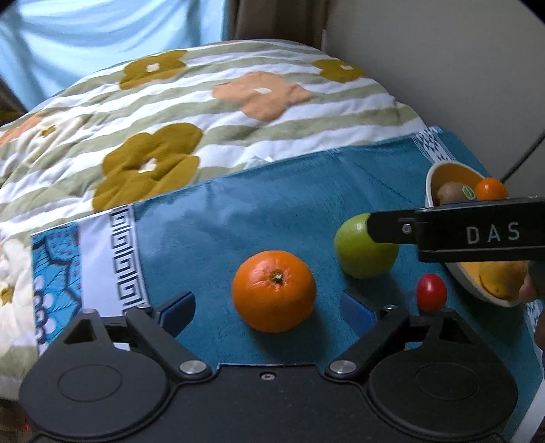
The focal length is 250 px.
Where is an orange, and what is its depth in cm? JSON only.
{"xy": [274, 295], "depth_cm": 15.0}
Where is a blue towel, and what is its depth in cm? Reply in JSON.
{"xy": [238, 218], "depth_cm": 22.6}
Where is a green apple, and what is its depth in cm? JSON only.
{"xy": [364, 249], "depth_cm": 17.5}
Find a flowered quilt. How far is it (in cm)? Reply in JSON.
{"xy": [204, 112], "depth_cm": 58.9}
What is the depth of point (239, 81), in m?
0.69
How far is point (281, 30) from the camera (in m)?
1.01
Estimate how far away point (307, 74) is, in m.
0.76
